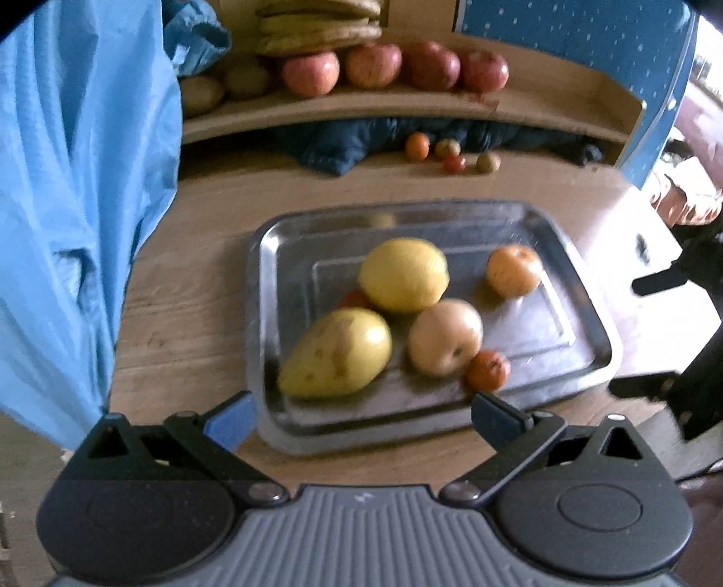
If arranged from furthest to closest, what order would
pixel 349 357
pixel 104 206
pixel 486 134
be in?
pixel 486 134 → pixel 104 206 → pixel 349 357

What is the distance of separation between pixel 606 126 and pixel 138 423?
2.221 feet

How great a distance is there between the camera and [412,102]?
0.319 meters

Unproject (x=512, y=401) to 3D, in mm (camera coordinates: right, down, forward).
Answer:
(101, 61, 210)

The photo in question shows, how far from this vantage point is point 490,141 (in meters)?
0.367

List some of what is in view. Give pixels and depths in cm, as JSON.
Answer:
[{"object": "cherry tomato", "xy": [355, 299], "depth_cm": 23.9}, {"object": "small tangerine", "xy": [488, 370], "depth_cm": 21.3}, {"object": "dark cloth", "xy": [348, 144], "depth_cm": 33.5}, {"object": "orange-yellow apple", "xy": [513, 269], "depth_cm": 24.1}, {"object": "wooden shelf", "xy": [406, 105], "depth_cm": 31.4}, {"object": "lemon", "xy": [404, 274], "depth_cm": 22.0}]

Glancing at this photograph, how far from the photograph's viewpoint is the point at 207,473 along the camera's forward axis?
0.208 feet

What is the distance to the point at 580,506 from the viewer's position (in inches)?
1.78

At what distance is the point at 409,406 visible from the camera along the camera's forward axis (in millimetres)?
220

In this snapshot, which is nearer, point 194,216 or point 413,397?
point 413,397

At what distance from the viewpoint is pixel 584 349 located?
24.5 centimetres

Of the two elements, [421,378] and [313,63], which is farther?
[313,63]

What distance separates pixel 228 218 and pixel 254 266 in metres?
0.090

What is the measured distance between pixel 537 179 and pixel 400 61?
0.735ft

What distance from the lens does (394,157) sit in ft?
1.191

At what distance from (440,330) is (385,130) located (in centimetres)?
25.3

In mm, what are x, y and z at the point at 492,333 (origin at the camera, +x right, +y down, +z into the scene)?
(101, 15, 252)

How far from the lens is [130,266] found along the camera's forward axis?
0.272 metres
